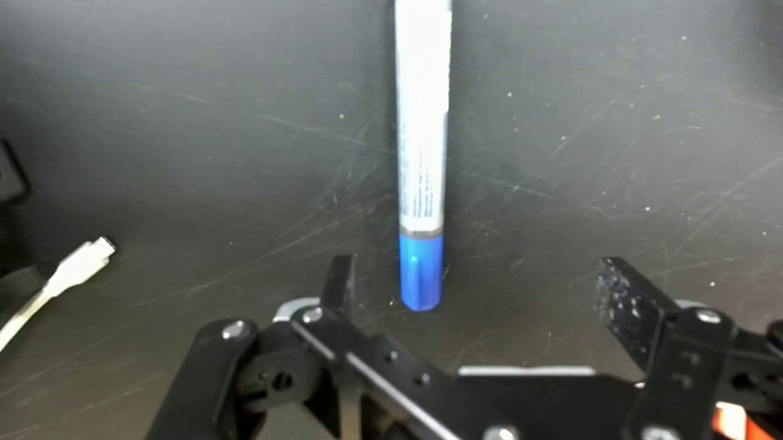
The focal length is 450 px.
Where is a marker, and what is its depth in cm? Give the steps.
Position in the image: (421, 152)
Edges: (397, 155), (446, 155)
Apparent size = 446 - 397 = 49 px
True size ~ 1.8 cm
Distance = focal length * true size / apparent size = 450 * 1.8 / 49 = 16.5 cm
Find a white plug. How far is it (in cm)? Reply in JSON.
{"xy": [80, 265], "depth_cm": 18.4}
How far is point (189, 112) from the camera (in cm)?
16.9
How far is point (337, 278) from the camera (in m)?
0.137
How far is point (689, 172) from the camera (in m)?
0.188
